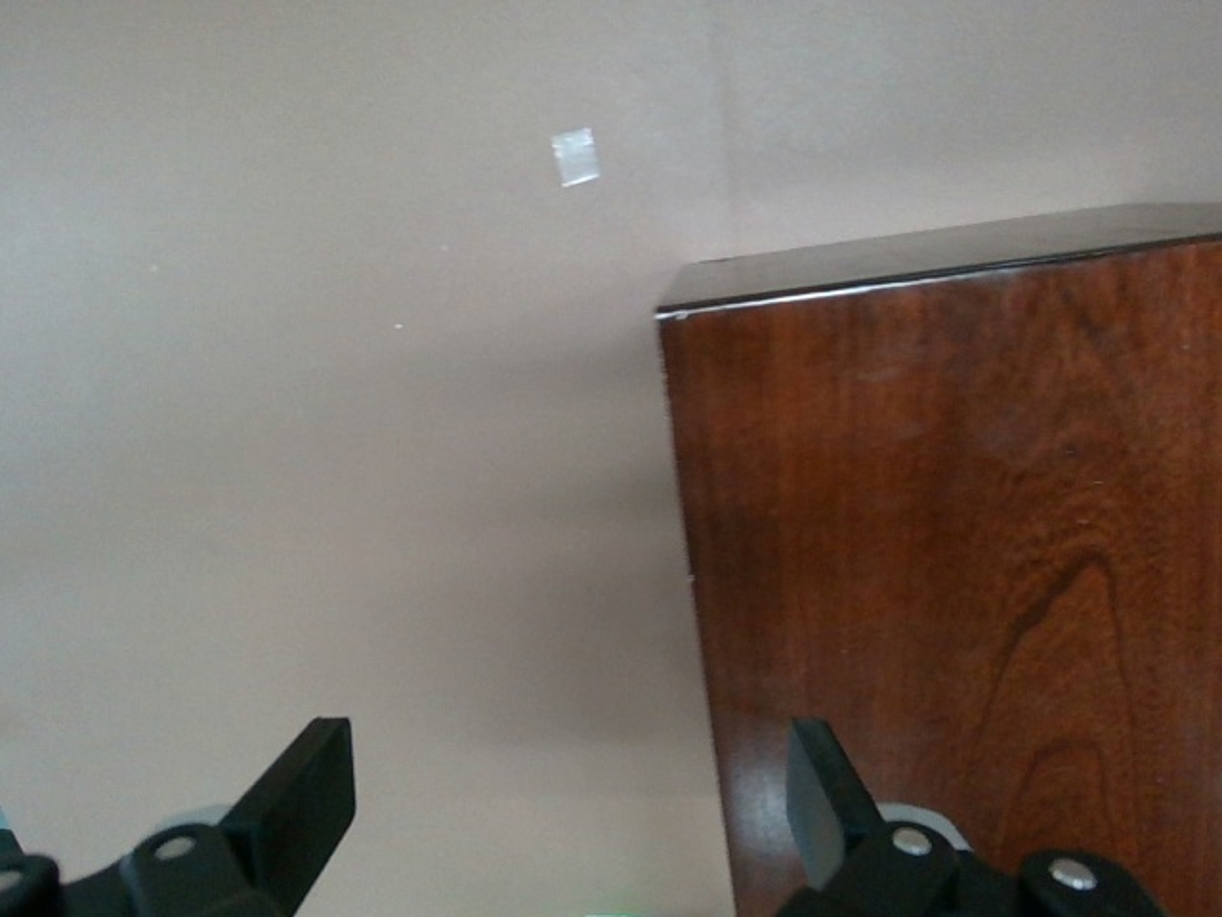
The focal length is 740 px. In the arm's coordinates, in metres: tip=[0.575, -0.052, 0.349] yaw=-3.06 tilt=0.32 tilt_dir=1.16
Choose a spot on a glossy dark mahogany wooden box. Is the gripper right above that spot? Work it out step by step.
Glossy dark mahogany wooden box: pixel (965, 572)
Spot straight below the gripper: (681, 368)
Gap right in the picture: about 0.129 m
Gap up in the picture: about -0.032 m
Picture right, in the arm's axes = (cos(yaw), sin(yaw)) = (cos(-3.06), sin(-3.06)) = (-0.997, -0.082)
Picture up, in the arm's axes = (-sin(yaw), cos(yaw)) = (0.082, -0.997)
Move = gap right * picture right + gap up * picture up = 0.129 * (-0.997, -0.082) + (-0.032) * (0.082, -0.997) = (-0.131, 0.021) m
Goal = tip + move = (0.575, -0.052) + (-0.131, 0.021) = (0.444, -0.031) m
Distance to move = sqrt((-0.131)^2 + 0.021^2) = 0.133 m
Lined up (within 0.02 m)? 0.133 >= 0.02, so no
